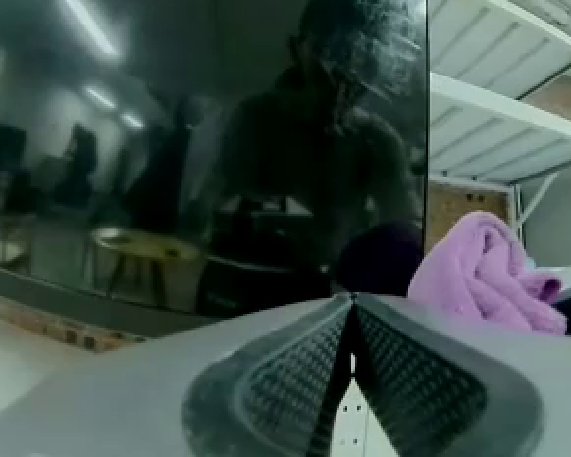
[request] Next, the distance between the surface at x=471, y=130 and the surface at x=401, y=369. [cm]
[reply] 86.7 cm
[request] Depth reading at the surface at x=501, y=101, in cm?
[reply] 52.6 cm
[request] Give the 3D distance separating the surface at x=489, y=61 and the surface at x=550, y=4. [cm]
[reply] 85.8 cm
[request] What is the distance between the camera and the surface at x=552, y=22, in cm?
[reply] 99.7 cm
[request] Where along the depth axis is the surface at x=489, y=61, counting from the camera, in cm?
[reply] 86.3 cm
[request] Which sits further from the lens, the surface at x=411, y=71 or the surface at x=401, y=369?
[reply] the surface at x=411, y=71
